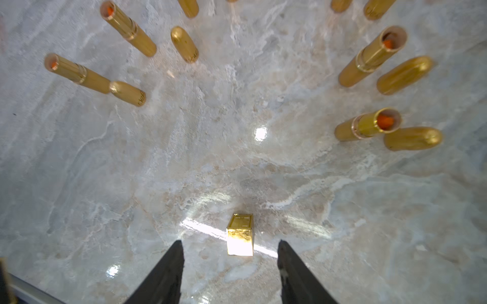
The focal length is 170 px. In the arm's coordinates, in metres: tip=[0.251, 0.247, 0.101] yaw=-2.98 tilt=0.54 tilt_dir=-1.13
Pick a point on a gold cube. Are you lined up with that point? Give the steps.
Gold cube: pixel (239, 229)
Where the gripper would land: (247, 207)
Gap right in the picture ~ -0.003 m
Gap up in the picture ~ -0.009 m
Picture right, in the arm's axes = (cos(yaw), sin(yaw)) = (cos(-2.98), sin(-2.98)) = (-0.987, -0.161)
Picture up, in the arm's axes = (-sin(yaw), cos(yaw)) = (0.161, -0.987)
Move = gap right * picture right + gap up * picture up = -0.003 * (-0.987, -0.161) + (-0.009) * (0.161, -0.987) = (0.002, 0.009) m
New position = tip + move = (0.251, 0.247) + (0.002, 0.009) = (0.253, 0.256) m
Distance to move = sqrt(0.002**2 + 0.009**2) = 0.009 m
Lined up (within 0.02 m)? 0.009 < 0.02, so yes
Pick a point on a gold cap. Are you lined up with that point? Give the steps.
Gold cap: pixel (413, 69)
Where the gripper would land: (247, 207)
Gap right in the picture ~ 0.133 m
Gap up in the picture ~ 0.114 m
Picture right, in the arm's axes = (cos(yaw), sin(yaw)) = (cos(-2.98), sin(-2.98)) = (-0.987, -0.161)
Picture up, in the arm's axes = (-sin(yaw), cos(yaw)) = (0.161, -0.987)
Move = gap right * picture right + gap up * picture up = 0.133 * (-0.987, -0.161) + 0.114 * (0.161, -0.987) = (-0.113, -0.134) m
New position = tip + move = (0.251, 0.247) + (-0.113, -0.134) = (0.138, 0.113) m
Distance to move = sqrt((-0.113)**2 + (-0.134)**2) = 0.175 m
Lined up (within 0.02 m)? 0.175 >= 0.02, so no
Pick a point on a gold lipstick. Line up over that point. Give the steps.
Gold lipstick: pixel (122, 23)
Where the gripper would land: (247, 207)
Gap right in the picture ~ -0.112 m
Gap up in the picture ~ 0.165 m
Picture right, in the arm's axes = (cos(yaw), sin(yaw)) = (cos(-2.98), sin(-2.98)) = (-0.987, -0.161)
Picture up, in the arm's axes = (-sin(yaw), cos(yaw)) = (0.161, -0.987)
Move = gap right * picture right + gap up * picture up = -0.112 * (-0.987, -0.161) + 0.165 * (0.161, -0.987) = (0.137, -0.145) m
New position = tip + move = (0.251, 0.247) + (0.137, -0.145) = (0.388, 0.102) m
Distance to move = sqrt(0.137**2 + (-0.145)**2) = 0.199 m
Already lined up (within 0.02 m)? 0.199 >= 0.02, so no
